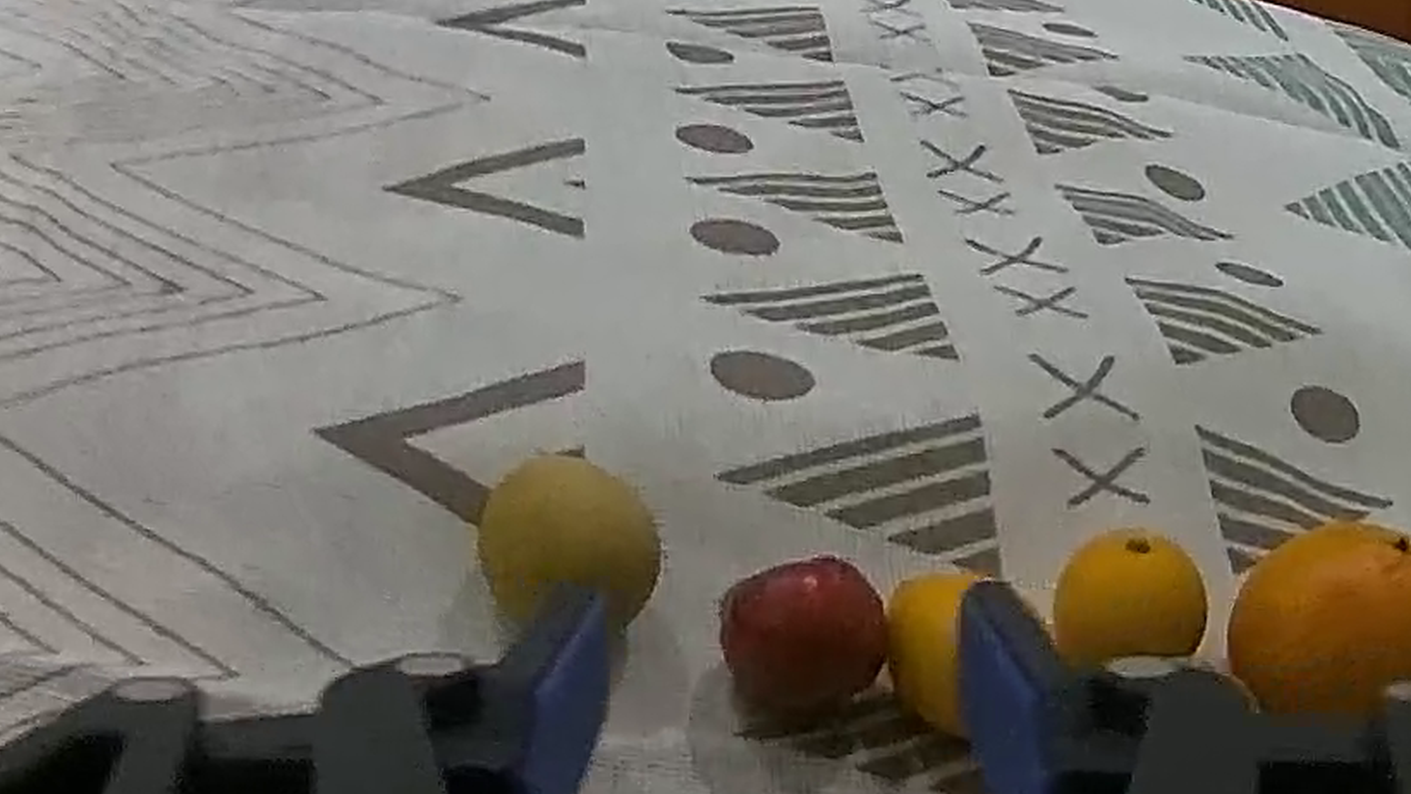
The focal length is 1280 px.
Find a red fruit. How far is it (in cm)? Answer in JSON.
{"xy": [798, 629], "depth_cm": 17.1}
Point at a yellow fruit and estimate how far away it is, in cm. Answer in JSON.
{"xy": [1341, 614], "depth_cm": 17.7}
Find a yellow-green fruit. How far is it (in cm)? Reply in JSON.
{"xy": [559, 521], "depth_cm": 17.4}
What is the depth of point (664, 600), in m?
0.190
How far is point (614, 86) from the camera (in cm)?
31.3
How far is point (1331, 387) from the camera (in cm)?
26.4
